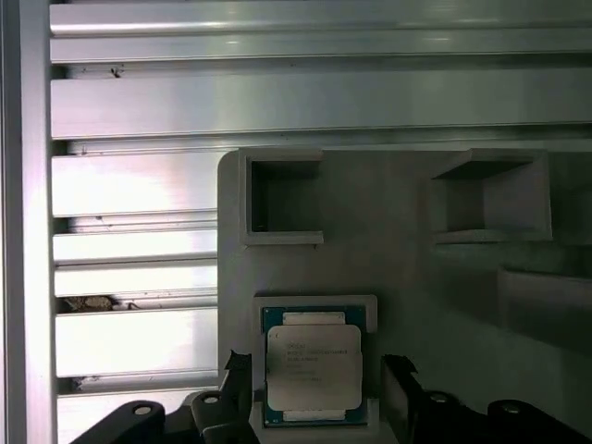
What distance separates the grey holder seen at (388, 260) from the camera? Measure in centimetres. 18.3 cm.
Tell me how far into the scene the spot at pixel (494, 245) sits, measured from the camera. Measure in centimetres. 18.5 cm.
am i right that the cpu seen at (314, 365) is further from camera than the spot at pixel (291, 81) No.
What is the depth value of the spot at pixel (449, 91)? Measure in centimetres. 19.4 cm.
